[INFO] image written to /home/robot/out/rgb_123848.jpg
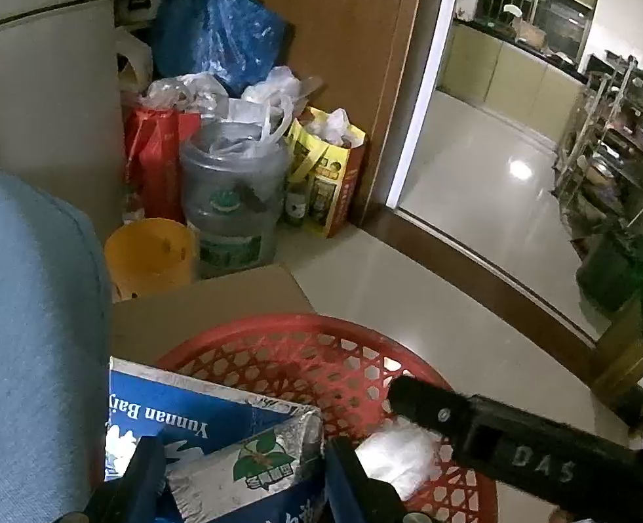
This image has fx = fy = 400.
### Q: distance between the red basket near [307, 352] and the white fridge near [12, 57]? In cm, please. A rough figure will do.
79

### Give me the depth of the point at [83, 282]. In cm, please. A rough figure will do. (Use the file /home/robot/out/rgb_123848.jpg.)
24

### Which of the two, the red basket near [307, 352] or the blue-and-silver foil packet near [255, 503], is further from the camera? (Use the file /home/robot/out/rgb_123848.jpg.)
red basket

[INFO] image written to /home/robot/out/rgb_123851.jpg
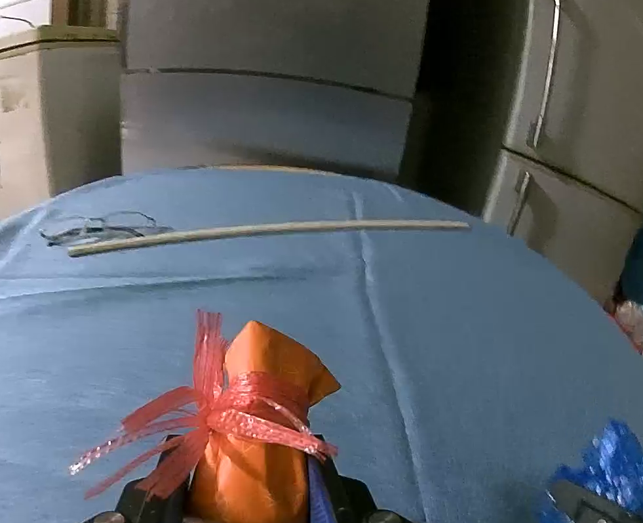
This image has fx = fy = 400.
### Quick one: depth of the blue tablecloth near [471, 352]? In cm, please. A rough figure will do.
33

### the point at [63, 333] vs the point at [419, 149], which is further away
point at [419, 149]

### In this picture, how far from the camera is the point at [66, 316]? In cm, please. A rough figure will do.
27

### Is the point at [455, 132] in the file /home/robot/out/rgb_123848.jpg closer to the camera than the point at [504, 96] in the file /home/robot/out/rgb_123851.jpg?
nope

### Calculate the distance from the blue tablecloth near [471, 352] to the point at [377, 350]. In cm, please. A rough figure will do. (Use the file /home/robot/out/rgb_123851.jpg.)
9

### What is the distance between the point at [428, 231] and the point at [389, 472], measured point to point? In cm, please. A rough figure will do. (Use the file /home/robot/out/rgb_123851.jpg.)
41

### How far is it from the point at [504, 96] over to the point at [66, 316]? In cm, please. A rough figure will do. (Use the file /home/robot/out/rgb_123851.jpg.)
94

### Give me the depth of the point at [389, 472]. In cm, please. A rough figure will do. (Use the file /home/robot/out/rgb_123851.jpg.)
21

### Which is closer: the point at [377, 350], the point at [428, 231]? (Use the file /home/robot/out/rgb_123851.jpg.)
point at [377, 350]

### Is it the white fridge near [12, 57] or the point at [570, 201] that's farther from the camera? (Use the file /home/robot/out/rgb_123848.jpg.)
point at [570, 201]

